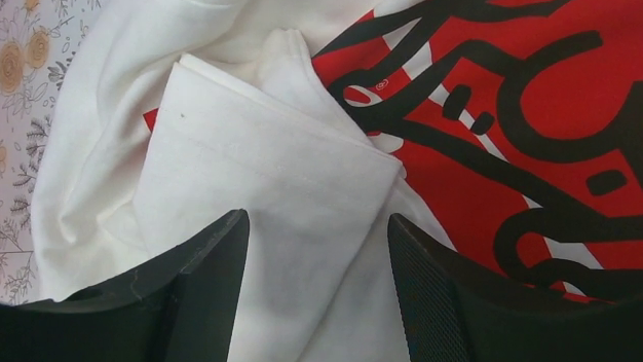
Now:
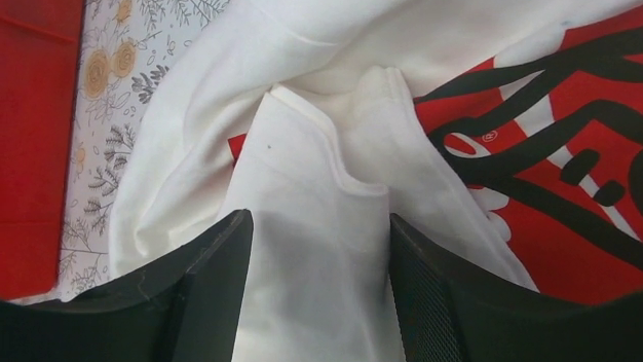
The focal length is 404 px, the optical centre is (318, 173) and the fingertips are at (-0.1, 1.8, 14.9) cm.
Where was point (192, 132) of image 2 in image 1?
[105, 109]
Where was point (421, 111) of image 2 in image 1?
[318, 66]
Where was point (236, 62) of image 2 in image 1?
[138, 33]
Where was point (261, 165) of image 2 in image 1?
[176, 134]
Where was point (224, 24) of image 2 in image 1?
out of view
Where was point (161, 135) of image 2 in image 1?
[77, 118]
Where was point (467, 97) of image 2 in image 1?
[356, 48]
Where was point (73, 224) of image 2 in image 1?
[1, 226]
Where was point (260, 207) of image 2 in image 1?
[180, 177]
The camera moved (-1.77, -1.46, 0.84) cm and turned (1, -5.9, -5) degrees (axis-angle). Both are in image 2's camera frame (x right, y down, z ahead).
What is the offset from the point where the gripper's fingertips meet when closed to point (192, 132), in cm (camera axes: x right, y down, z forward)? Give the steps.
Match in image 1: (105, 109)
Lens distortion: small
Without the rotation = (105, 109) rotated by (-1, 5.9, 5) degrees = (162, 103)
Shift in x = 162 - 192 = -30 px
Pixels from centre = 162 - 318 = -156 px
Depth = (focal length · move right - pixels from centre · move ahead) / shift = (404 · (-1.77) - (-156) · 0.84) / (-30) = (-715.08 - (-131.04)) / (-30) = -584.04 / (-30) = 19.5 cm
Right of the camera = (x - centre x) · depth / focal length = (192 - 318) · 19.5 / 404 = -6.1 cm
Down from the camera = (y - centre y) · depth / focal length = (132 - 173) · 19.5 / 404 = -2.0 cm
Offset = (right, down, depth) - fingertips = (-6.1, -2.0, 19.5) - (-0.1, 1.8, 14.9) = (-6.0, -3.8, 4.6) cm
Between the fingers? no
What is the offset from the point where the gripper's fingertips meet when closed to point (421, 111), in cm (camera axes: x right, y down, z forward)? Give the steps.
Match in image 1: (318, 66)
Lens distortion: small
Without the rotation = (318, 66) rotated by (-1, 5.9, 5) degrees = (369, 75)
Shift in x = 369 - 421 = -52 px
Pixels from centre = 369 - 318 = 51 px
Depth = (focal length · move right - pixels from centre · move ahead) / shift = (404 · (-1.77) - 51 · 0.84) / (-52) = (-715.08 - 42.84) / (-52) = -757.92 / (-52) = 14.6 cm
Right of the camera = (x - centre x) · depth / focal length = (421 - 318) · 14.6 / 404 = 3.7 cm
Down from the camera = (y - centre y) · depth / focal length = (111 - 173) · 14.6 / 404 = -2.2 cm
Offset = (right, down, depth) - fingertips = (3.7, -2.2, 14.6) - (-0.1, 1.8, 14.9) = (3.8, -4.0, -0.3) cm
Between the fingers? no
